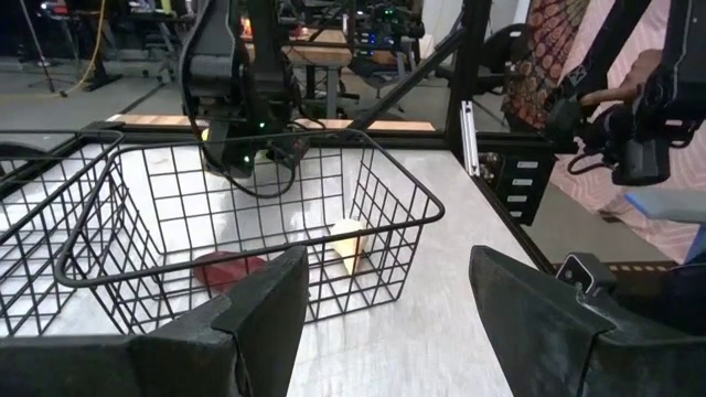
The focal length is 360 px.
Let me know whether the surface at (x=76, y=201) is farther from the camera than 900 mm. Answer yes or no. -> no
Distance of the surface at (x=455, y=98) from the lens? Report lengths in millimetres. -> 700 mm
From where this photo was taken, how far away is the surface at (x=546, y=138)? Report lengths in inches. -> 30.1 in
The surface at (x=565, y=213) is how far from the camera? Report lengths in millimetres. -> 2138 mm
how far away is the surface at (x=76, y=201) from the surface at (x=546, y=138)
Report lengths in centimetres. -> 85.9 cm
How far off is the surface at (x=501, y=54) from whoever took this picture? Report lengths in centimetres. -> 225.5 cm
